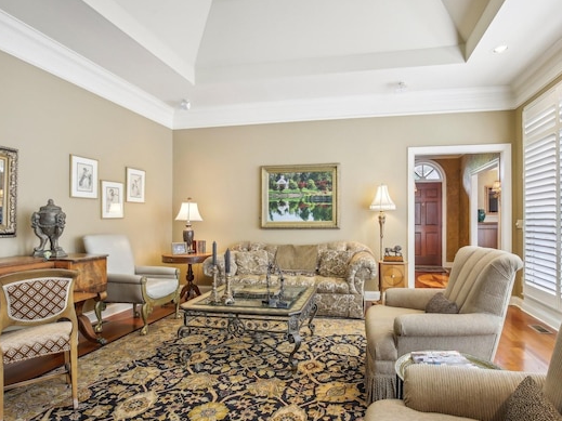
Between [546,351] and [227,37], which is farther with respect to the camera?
[227,37]

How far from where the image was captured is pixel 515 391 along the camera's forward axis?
1195 millimetres

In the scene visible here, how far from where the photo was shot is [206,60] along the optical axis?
435cm

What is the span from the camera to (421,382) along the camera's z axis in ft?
4.44

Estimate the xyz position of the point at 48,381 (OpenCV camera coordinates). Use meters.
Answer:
(-1.73, 1.28, 2.66)

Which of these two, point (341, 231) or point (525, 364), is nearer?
point (525, 364)

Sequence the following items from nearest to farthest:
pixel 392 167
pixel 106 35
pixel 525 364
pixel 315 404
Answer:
pixel 315 404
pixel 525 364
pixel 106 35
pixel 392 167

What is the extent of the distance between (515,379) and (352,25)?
11.9 ft

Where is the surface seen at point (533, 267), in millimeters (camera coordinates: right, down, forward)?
(3069, 697, 3940)

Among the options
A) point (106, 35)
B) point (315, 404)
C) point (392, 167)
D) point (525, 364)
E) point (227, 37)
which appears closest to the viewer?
point (315, 404)

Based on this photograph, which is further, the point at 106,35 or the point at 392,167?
the point at 392,167

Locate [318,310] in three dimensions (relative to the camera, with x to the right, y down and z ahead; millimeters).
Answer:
(470, 1213, 4115)

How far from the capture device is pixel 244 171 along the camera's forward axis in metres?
5.40

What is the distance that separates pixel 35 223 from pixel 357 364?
10.5ft

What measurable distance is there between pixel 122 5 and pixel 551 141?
4.55 metres

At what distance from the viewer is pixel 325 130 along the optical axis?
509cm

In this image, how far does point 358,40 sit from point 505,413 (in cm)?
376

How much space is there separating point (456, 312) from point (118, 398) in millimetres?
2371

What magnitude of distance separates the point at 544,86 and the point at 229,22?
368cm

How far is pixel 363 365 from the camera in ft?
9.03

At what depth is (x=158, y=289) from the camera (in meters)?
3.83

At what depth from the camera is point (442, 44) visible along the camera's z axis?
12.1ft

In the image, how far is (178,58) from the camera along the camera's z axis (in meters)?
4.12
